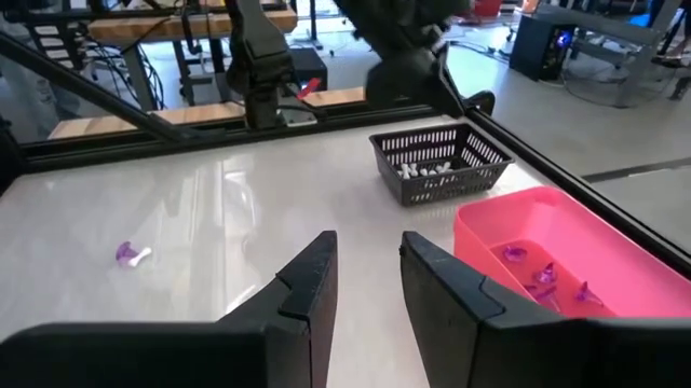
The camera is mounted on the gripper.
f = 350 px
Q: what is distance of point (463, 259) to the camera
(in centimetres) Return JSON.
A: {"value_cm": 33.6}
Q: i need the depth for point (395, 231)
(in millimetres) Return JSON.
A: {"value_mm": 405}
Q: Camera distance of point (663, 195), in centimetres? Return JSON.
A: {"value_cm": 181.1}
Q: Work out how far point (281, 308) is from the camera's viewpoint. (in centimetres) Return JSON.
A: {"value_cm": 6.2}
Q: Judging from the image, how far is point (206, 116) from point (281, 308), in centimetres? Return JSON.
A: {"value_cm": 62.9}
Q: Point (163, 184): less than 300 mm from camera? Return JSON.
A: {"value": false}
